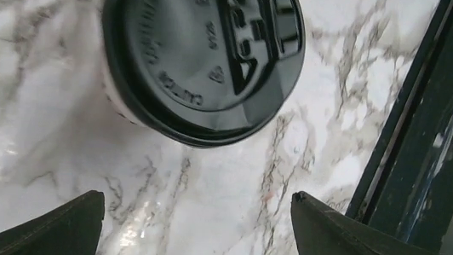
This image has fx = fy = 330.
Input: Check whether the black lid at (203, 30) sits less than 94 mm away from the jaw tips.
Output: Yes
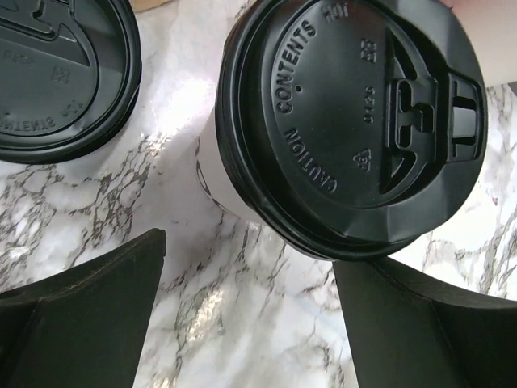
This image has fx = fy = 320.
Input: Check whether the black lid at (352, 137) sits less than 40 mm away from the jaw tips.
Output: No
